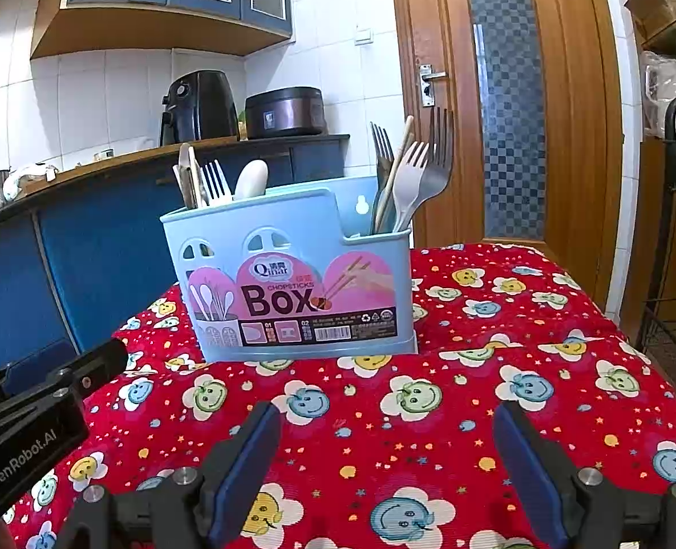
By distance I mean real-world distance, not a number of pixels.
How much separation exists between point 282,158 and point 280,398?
3.279ft

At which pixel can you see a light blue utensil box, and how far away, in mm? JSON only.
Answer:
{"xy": [294, 238], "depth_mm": 234}

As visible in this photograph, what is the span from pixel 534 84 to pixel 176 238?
1.34 metres

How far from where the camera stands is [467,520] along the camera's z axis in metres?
0.12

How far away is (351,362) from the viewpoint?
248mm

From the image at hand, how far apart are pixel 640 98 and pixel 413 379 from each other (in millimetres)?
1393

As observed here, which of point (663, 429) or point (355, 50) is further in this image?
point (355, 50)

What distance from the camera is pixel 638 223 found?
34.33 inches

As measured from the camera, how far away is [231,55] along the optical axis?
1.43 meters

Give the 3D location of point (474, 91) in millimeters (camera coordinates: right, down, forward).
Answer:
(491, -720, 1136)

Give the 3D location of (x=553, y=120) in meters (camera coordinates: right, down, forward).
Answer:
(0.776, -0.613, 1.042)

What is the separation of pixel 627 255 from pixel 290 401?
1.46 meters

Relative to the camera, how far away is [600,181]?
1.03 m

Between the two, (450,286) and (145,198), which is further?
(145,198)

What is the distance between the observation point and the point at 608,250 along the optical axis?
1.09 m

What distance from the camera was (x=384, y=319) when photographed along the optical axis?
25.1cm

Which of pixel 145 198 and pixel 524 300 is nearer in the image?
pixel 524 300

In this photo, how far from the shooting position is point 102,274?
587mm
